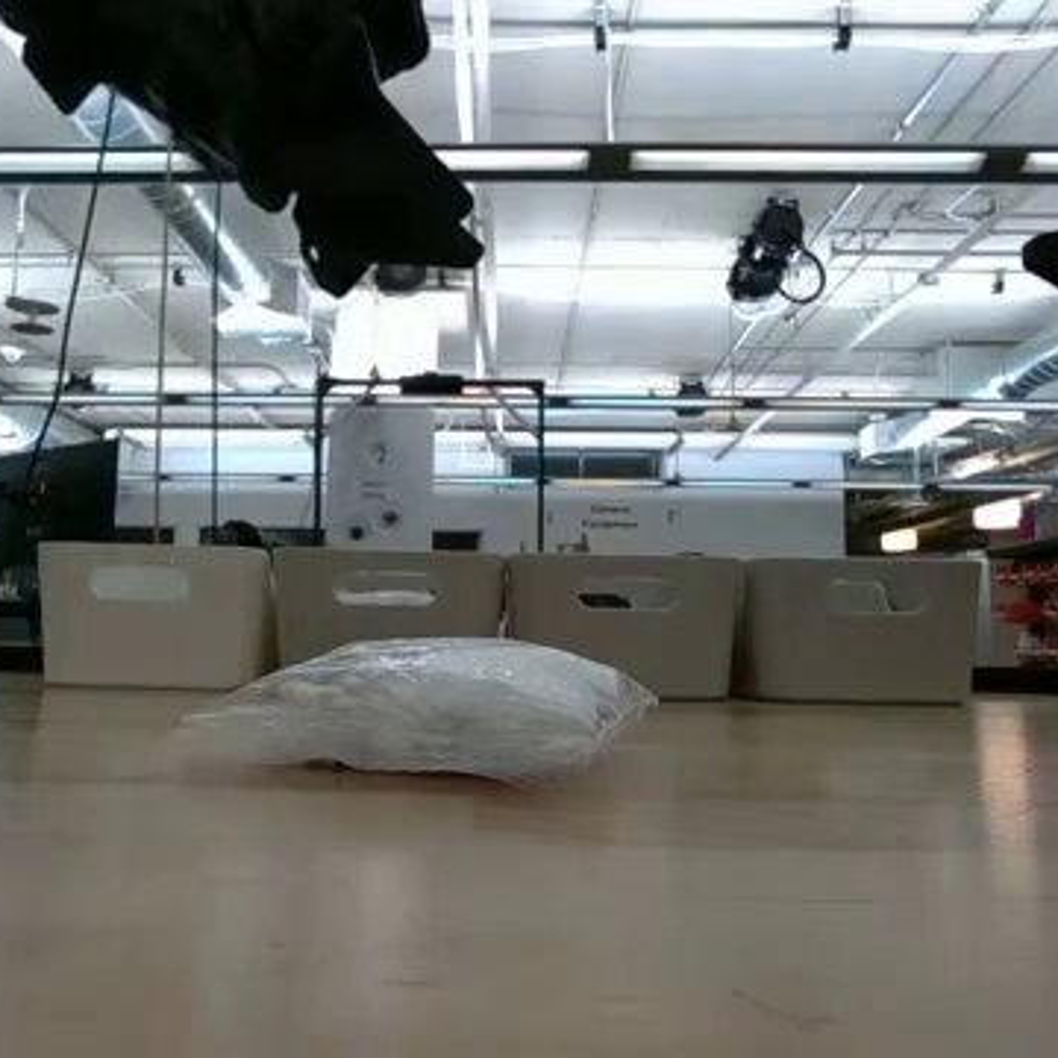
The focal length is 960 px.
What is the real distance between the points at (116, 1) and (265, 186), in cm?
9.4
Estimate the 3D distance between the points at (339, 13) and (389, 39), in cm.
3.3
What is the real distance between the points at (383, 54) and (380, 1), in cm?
2.7
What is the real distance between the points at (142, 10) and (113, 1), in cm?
1.5
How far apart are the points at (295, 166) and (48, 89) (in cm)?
14.8
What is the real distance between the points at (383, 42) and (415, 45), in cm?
1.9
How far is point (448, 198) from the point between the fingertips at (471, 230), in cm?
2.3
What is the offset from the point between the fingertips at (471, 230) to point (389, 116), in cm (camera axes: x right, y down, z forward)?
-3.1, -3.7, -2.1
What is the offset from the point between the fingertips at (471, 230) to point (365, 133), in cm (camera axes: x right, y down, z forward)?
-4.0, -3.1, -1.8
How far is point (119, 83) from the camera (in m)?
0.41
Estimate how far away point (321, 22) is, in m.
0.35
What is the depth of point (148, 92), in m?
0.39
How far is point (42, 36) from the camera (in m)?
0.41
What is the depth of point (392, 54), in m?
0.43
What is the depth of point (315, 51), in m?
0.35
